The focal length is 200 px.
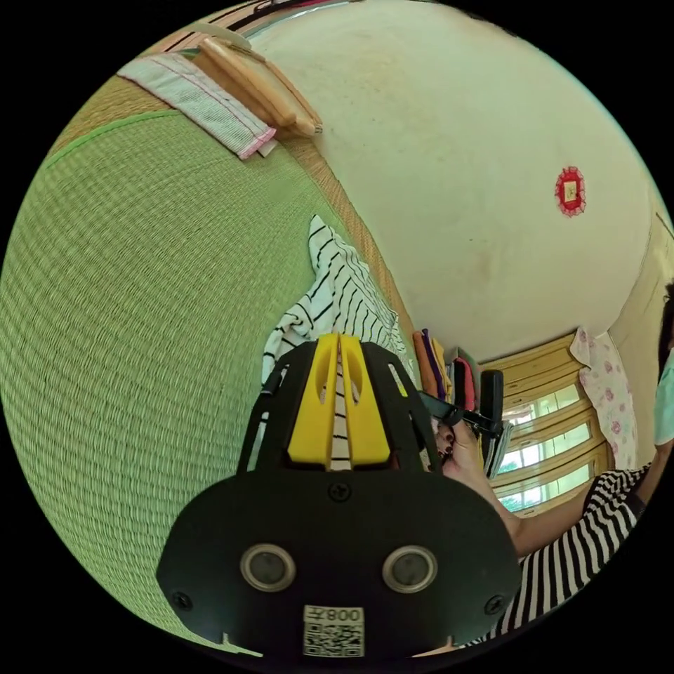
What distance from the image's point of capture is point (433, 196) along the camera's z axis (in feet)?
2.50

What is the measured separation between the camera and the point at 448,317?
154.0cm

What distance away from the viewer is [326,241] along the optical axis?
44.0cm

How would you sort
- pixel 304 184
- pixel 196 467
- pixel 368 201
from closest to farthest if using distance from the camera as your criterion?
pixel 196 467 < pixel 304 184 < pixel 368 201

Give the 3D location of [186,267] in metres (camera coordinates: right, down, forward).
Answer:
(-0.160, -0.078, 0.162)

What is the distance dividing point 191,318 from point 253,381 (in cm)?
9.3

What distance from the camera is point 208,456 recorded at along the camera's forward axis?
0.13 metres

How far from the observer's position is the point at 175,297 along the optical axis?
0.15 meters

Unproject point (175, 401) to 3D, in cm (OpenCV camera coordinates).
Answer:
(-13.5, 4.9, 12.5)

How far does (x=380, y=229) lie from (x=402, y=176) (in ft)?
1.06

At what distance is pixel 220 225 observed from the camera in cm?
20.9

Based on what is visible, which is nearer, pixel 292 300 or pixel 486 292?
pixel 292 300

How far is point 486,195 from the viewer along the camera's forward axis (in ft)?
2.19

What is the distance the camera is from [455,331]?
169.6cm

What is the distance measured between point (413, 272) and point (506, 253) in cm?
66.9

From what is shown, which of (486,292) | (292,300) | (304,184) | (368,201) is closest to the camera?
(292,300)

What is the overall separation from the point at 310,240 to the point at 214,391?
0.36 m

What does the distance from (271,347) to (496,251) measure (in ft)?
4.66

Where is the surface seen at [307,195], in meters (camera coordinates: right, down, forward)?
(-0.084, -0.404, 0.453)

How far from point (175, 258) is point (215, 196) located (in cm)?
13.0

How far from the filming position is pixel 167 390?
0.12 meters

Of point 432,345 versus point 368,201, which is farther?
point 432,345

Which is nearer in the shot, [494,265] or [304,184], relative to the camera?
[304,184]
